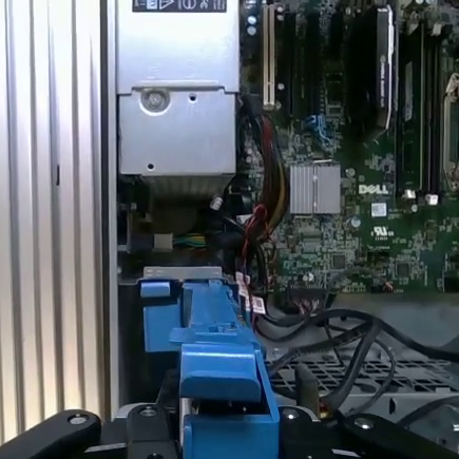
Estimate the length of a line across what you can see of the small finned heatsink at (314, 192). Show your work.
True span ≈ 4.6 cm
Endpoints: (314, 161), (314, 214)
Span in the image = 214 − 161 = 53 px
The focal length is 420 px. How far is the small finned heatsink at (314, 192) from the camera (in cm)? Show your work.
Distance = focal length × true span / span in the image = 420 × 4.6 / 53 = 36.5 cm
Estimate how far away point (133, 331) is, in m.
0.248
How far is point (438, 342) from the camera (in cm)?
38.2
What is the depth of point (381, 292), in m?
0.370
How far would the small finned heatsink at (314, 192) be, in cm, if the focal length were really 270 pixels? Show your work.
Distance = focal length × true span / span in the image = 270 × 4.6 / 53 = 23.4 cm
